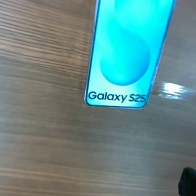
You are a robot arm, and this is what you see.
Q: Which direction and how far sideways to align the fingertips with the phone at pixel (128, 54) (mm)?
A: Right: 41 millimetres.
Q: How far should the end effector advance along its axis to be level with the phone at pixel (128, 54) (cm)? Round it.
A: About 12 centimetres.
